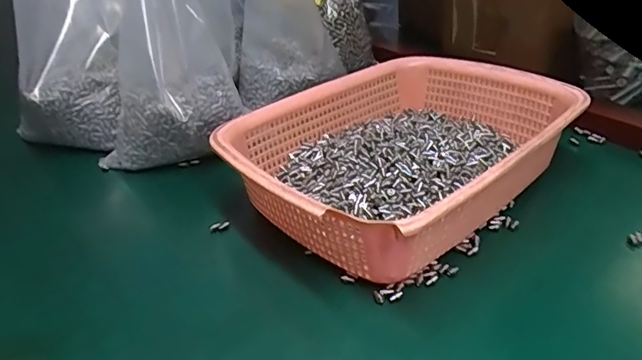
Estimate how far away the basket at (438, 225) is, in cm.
43.5
